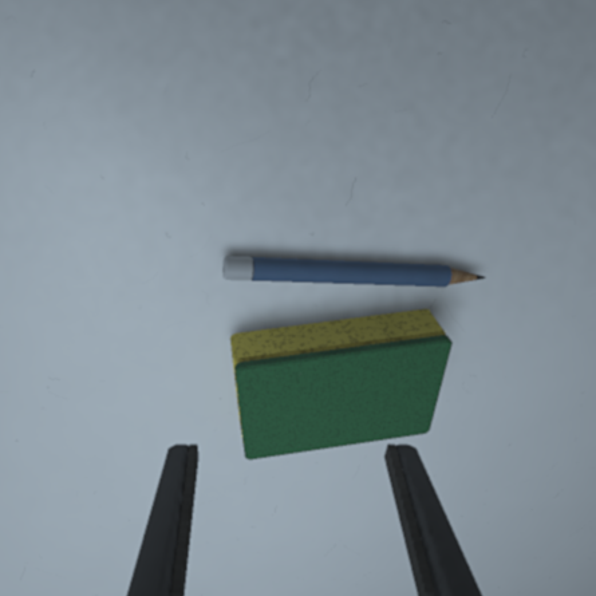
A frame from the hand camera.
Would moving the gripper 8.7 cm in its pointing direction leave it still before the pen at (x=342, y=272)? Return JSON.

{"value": true}

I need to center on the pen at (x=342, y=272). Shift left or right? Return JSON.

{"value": "right"}

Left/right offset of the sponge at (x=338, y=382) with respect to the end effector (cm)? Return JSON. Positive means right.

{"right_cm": 3.2}

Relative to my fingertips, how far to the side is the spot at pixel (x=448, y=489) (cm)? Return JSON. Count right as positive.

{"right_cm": 13.9}

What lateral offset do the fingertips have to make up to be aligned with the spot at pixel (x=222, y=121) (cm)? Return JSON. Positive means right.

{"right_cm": -2.2}

